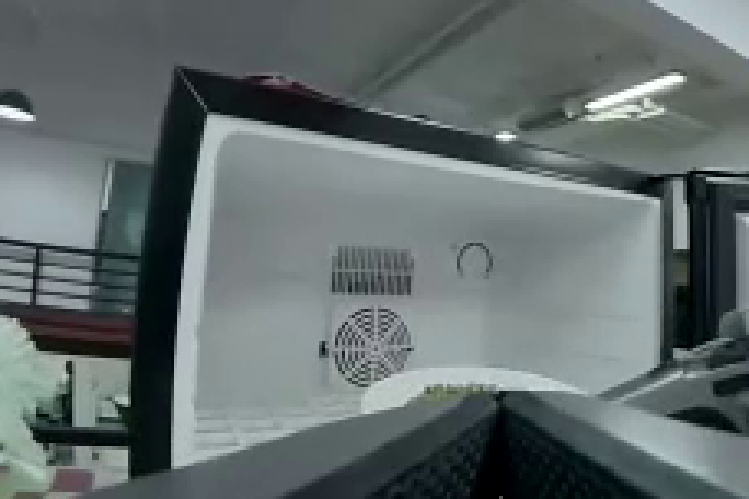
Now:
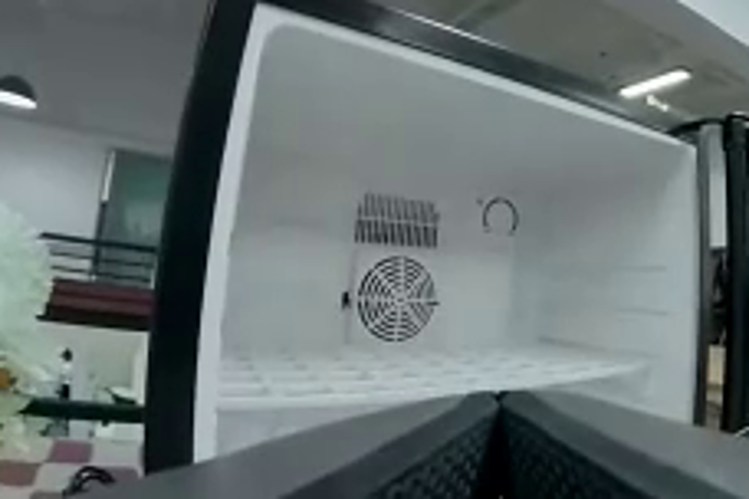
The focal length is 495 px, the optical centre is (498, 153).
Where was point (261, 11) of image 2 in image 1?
[212, 120]
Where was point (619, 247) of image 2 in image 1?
[588, 293]
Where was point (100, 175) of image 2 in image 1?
[99, 184]
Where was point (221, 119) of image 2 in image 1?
[183, 230]
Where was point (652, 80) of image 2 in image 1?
[646, 83]
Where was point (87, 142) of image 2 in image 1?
[85, 152]
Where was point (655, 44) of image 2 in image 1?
[647, 48]
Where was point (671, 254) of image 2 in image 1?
[637, 302]
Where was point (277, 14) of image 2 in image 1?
[229, 123]
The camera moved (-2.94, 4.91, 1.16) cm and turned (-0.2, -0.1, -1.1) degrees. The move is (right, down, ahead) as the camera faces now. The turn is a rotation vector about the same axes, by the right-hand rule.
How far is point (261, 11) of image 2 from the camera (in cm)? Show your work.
In image 1: (212, 120)
Lens distortion: too large to triangulate
Depth ≈ 22.3 cm
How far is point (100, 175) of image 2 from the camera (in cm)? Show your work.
In image 1: (99, 184)
Lens distortion: too large to triangulate
Depth ≈ 407.0 cm
